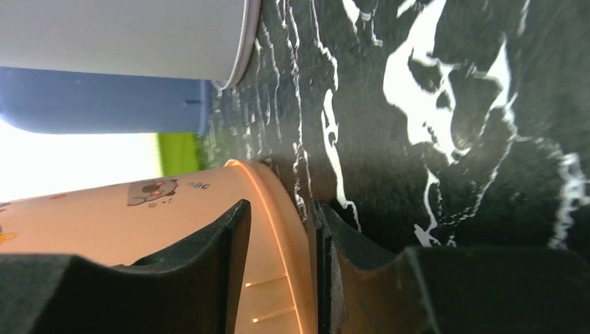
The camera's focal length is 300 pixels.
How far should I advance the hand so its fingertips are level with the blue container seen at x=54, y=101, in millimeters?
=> approximately 225 millimeters
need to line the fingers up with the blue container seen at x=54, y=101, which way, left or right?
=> left
